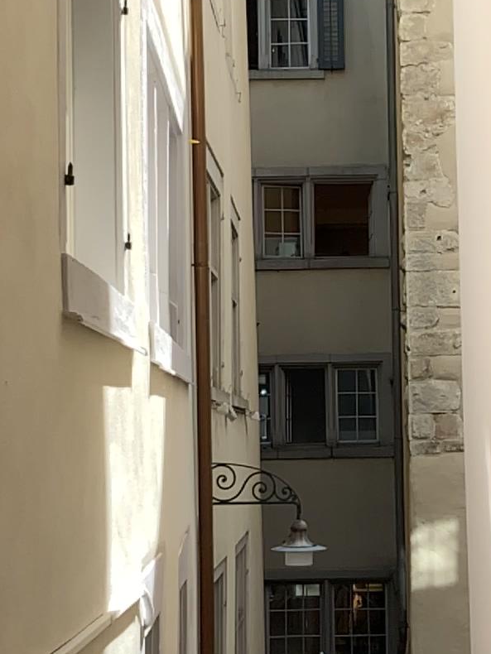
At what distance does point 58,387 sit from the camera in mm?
3704

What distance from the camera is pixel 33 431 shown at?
330 centimetres

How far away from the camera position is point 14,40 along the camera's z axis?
308 centimetres

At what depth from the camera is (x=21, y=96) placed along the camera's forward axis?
10.3 ft
